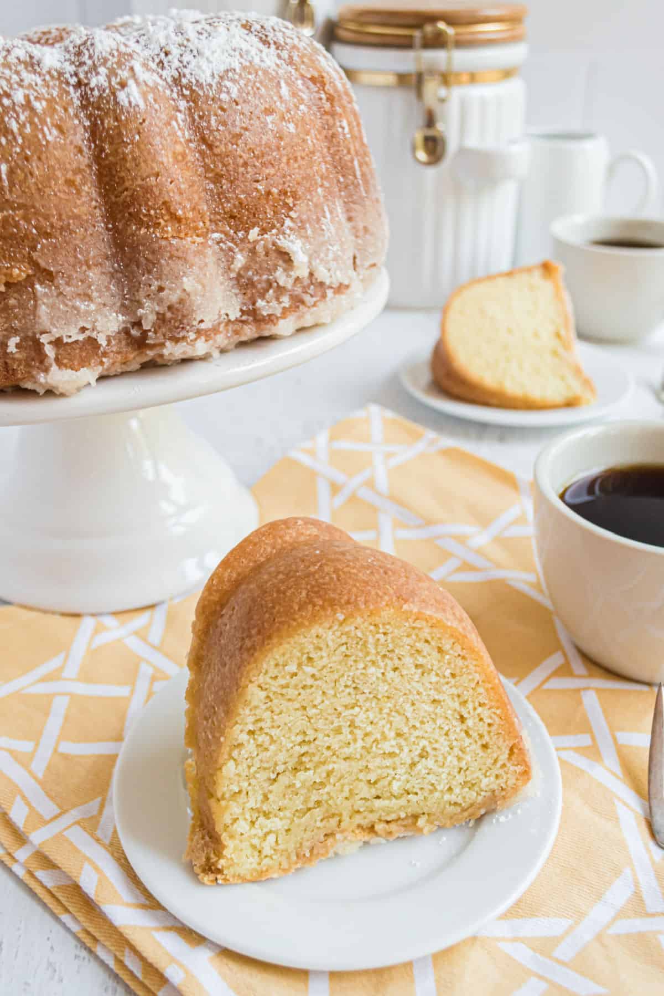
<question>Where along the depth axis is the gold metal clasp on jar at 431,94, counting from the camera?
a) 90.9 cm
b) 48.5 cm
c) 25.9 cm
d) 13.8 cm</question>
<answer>a</answer>
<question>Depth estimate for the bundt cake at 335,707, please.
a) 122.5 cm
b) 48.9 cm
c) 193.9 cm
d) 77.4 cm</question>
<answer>b</answer>
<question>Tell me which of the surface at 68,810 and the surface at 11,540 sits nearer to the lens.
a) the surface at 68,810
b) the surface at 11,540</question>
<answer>a</answer>
